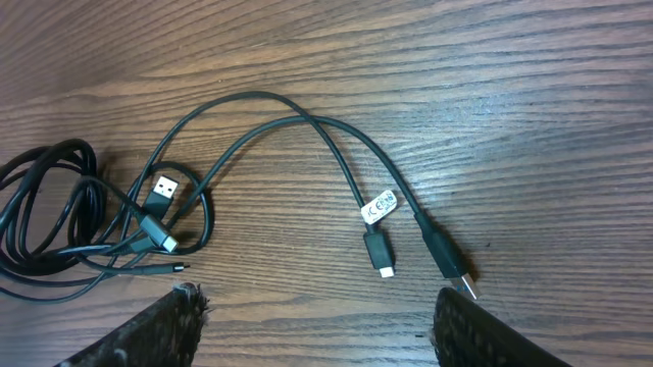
1. Which lies at a shorter distance from the camera: the spot at pixel (126, 59) or the spot at pixel (384, 223)?
the spot at pixel (384, 223)
2. Which lies at a shorter distance from the camera: the spot at pixel (332, 105) or the spot at pixel (216, 81)?
the spot at pixel (332, 105)
3. Which lies at a shorter distance from the camera: the spot at pixel (184, 42) or the spot at pixel (138, 319)?
the spot at pixel (138, 319)
4. Quick one: depth of the spot at pixel (182, 347)? No need to be exact.
3 in
5. I need the actual distance from the spot at pixel (126, 59) to the spot at pixel (332, 105), not the on-screen one. No need to be exact.
7 in
6. what is distance between the spot at pixel (216, 81) and the spot at pixel (384, 223)
No need to be exact.
6 in
